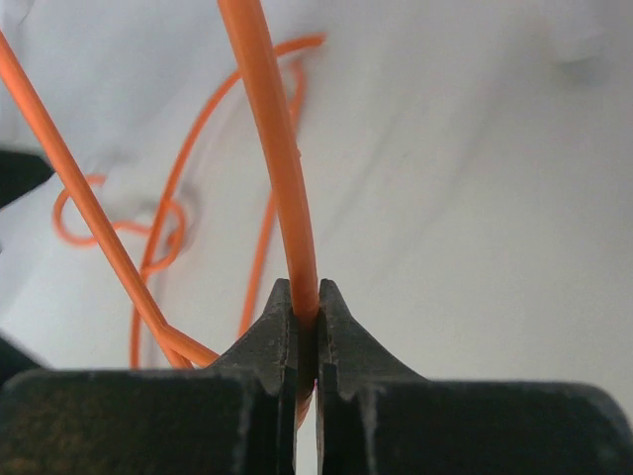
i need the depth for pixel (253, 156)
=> 0.359 m
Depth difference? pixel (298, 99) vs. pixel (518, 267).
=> 0.062 m
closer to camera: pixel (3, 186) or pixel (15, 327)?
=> Pixel (3, 186)
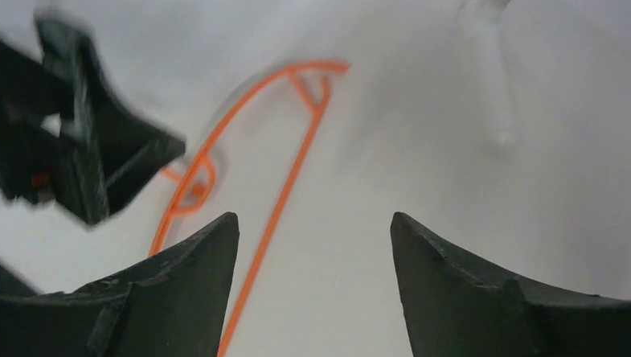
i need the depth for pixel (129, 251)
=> 0.302 m
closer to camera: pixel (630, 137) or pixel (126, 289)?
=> Pixel (126, 289)
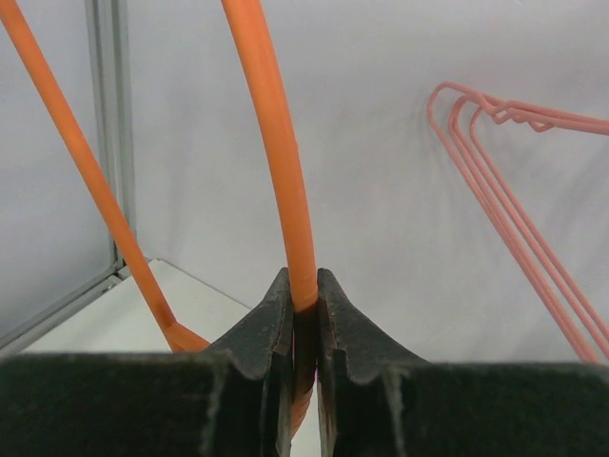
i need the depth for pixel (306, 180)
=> 0.466 m
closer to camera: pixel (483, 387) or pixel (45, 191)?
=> Pixel (483, 387)
